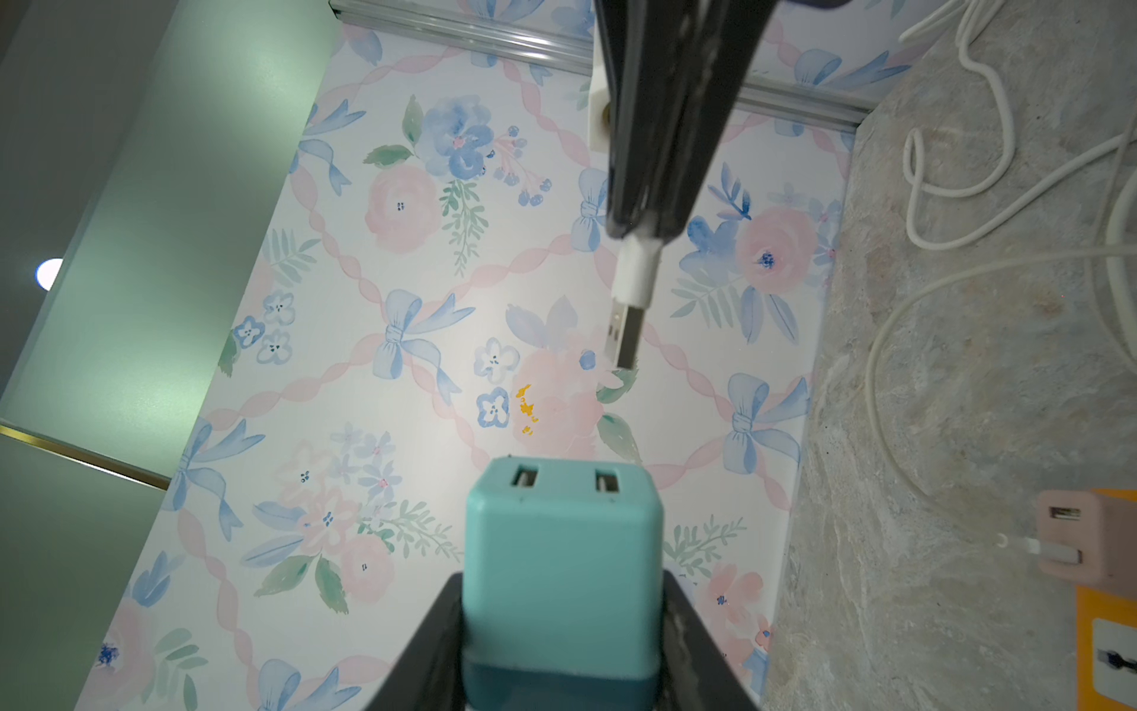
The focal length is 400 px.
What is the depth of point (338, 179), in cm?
69.8
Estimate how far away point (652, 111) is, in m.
0.064
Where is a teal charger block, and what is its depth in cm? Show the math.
Position in the image: (562, 579)
Endpoints: (462, 583), (661, 586)
Span in the image = sqrt((661 - 462)^2 + (586 - 583)^2) = 199 px
Physical span: about 4.0 cm
Depth = focal length * physical span / span in the image = 400 * 4.0 / 199 = 8.0 cm
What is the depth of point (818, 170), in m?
0.663
